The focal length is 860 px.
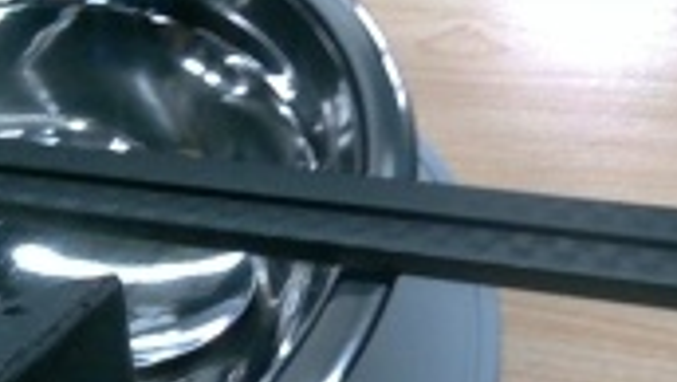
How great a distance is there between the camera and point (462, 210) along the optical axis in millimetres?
101

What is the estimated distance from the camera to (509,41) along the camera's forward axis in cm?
20.8

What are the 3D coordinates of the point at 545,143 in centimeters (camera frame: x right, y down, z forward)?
(4.6, -1.0, 18.5)

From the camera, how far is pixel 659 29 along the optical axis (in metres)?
0.208

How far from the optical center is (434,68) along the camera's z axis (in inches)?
8.00

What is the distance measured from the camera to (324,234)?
0.103m

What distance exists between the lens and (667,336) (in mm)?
150

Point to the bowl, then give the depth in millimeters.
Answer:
[37,37], 171 millimeters

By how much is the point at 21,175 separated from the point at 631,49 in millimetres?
150

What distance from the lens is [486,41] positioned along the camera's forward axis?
0.209 m

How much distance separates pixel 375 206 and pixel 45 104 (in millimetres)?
91

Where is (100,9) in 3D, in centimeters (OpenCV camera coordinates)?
(-4.3, -3.3, 16.9)

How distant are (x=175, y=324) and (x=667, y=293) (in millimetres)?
84

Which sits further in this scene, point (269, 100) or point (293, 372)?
point (269, 100)

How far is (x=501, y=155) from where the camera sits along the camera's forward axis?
184 millimetres

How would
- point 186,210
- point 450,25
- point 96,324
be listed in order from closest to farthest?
point 96,324
point 186,210
point 450,25

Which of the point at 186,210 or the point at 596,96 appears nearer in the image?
the point at 186,210

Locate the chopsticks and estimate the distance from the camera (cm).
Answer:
(332, 230), 10.3 cm
